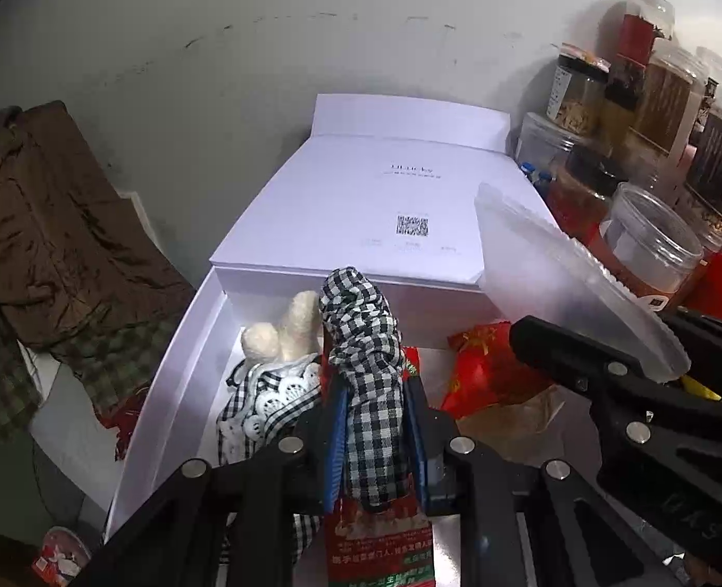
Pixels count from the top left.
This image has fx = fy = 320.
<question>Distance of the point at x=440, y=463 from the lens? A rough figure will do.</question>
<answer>Looks like 0.07 metres.</answer>
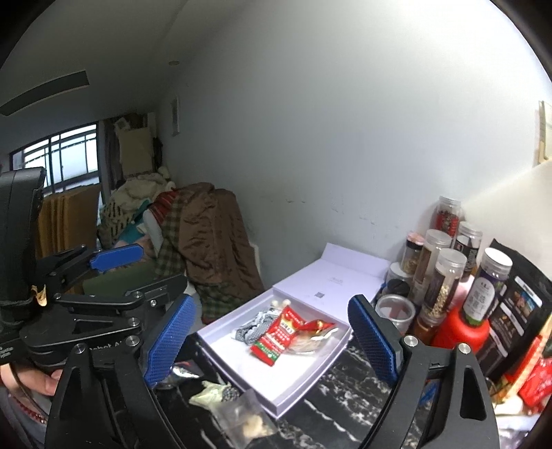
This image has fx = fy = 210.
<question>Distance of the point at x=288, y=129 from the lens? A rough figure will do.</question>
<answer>Looks like 0.70 metres.</answer>
